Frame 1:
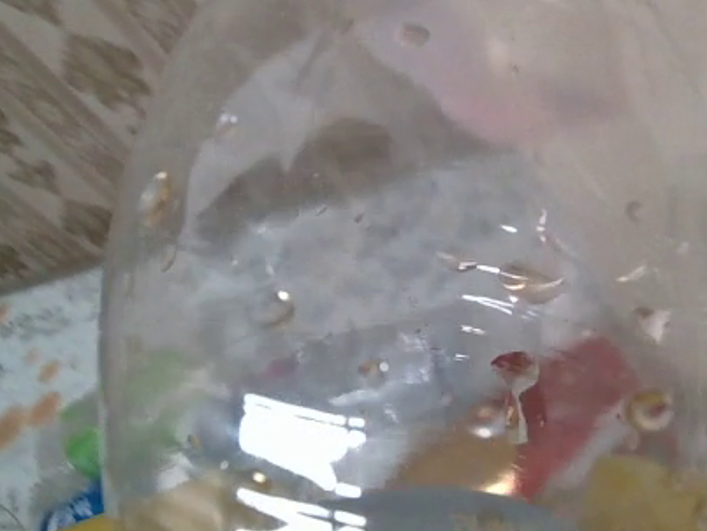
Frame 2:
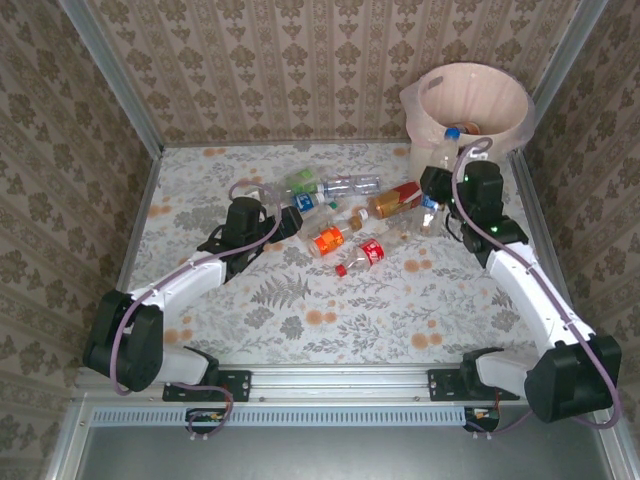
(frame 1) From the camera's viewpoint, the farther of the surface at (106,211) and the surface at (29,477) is the surface at (106,211).
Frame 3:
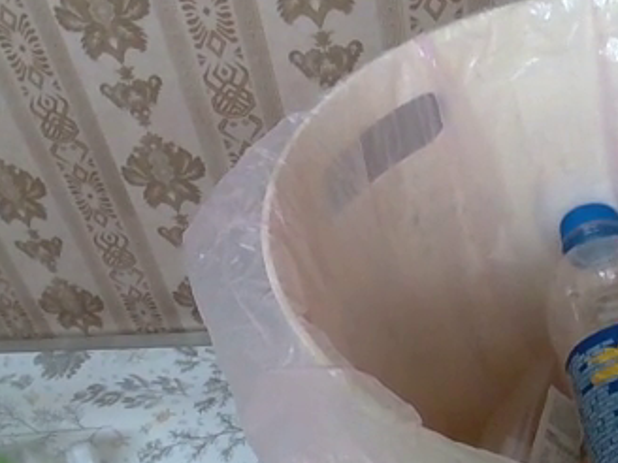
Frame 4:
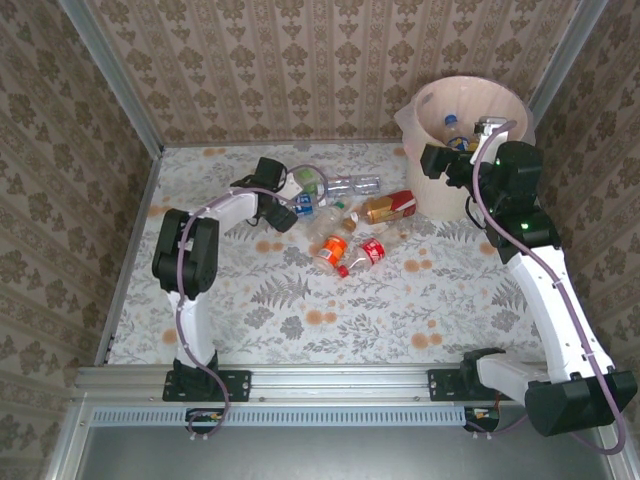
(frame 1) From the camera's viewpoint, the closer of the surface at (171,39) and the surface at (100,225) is the surface at (171,39).
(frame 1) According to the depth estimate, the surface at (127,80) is 54.3 centimetres from the camera.
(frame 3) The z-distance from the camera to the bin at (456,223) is 40.2 centimetres.
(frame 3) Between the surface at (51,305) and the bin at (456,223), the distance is 43.9 centimetres.
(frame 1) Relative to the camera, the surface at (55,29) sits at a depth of 51.0 centimetres.
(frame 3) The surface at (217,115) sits 53.2 centimetres from the camera.
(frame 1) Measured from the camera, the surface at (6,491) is 55.8 centimetres away.
